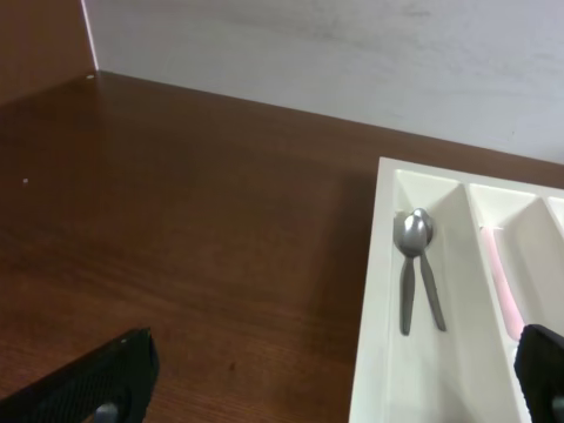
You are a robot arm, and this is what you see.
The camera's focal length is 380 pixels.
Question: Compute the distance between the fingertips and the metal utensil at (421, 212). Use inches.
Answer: 13.0 inches from the fingertips.

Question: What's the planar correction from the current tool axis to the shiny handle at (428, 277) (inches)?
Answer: It's 3.2 inches to the right and 5.3 inches down.

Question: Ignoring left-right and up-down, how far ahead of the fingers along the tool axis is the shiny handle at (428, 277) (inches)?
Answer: About 8.4 inches along the axis.

